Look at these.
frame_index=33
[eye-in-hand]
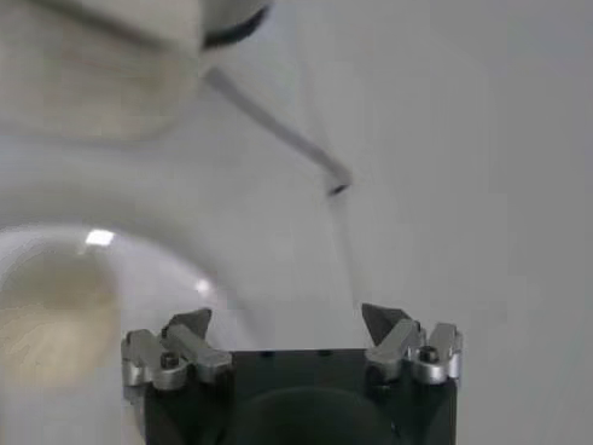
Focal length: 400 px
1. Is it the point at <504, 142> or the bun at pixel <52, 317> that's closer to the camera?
bun at pixel <52, 317>
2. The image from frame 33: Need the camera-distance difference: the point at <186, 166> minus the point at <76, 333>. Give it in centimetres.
13.9
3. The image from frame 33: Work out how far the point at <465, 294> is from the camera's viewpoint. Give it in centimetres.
51.7
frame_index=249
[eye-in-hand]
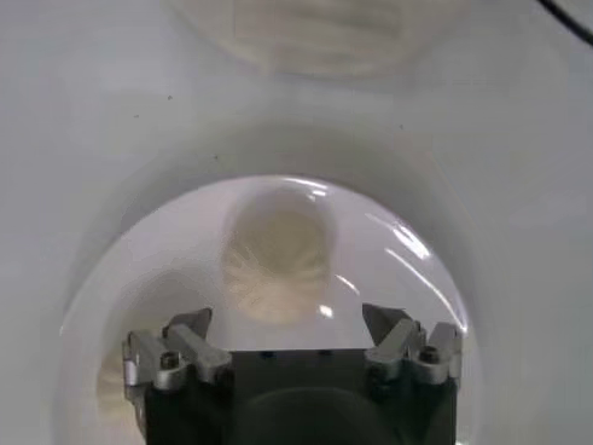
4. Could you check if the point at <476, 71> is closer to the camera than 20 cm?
No
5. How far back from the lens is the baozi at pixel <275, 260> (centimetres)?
27.9
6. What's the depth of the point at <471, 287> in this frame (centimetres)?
33.7
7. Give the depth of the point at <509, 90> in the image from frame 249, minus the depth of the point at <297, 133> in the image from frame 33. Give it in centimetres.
-20.5
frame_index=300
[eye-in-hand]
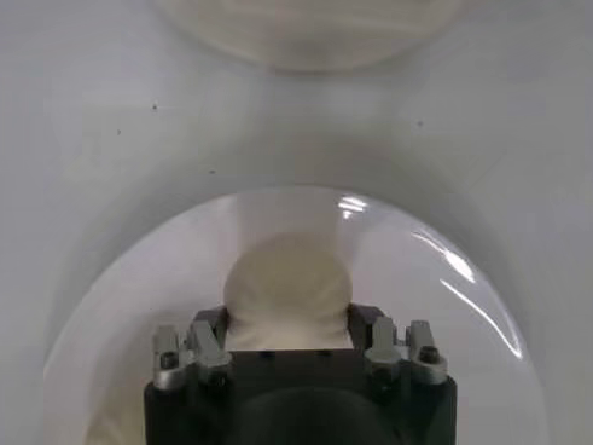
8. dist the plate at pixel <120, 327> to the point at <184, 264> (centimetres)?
5.5
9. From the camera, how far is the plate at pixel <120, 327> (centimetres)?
24.0
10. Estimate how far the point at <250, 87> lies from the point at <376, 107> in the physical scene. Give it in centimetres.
9.2
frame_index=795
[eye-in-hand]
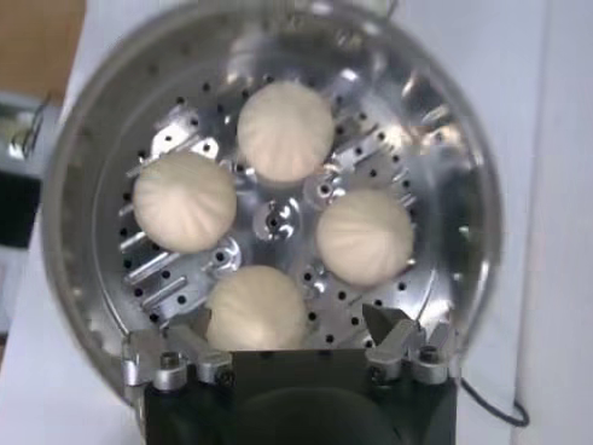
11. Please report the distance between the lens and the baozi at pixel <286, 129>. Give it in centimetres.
28.8
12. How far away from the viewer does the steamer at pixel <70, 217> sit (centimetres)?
25.9
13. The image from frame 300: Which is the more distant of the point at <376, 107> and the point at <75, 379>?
point at <376, 107>
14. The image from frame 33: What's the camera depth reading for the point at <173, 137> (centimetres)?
42.8
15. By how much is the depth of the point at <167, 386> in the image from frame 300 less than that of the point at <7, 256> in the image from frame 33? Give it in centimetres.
11.8
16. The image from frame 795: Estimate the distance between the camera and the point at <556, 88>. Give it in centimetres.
55.7
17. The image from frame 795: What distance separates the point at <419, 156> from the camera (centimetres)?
33.6
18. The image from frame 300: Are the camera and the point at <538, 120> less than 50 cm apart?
Yes
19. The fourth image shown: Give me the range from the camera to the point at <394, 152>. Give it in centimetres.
34.4
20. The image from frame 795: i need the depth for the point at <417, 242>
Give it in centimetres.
33.3
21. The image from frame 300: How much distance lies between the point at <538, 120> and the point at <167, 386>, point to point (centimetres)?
31.6
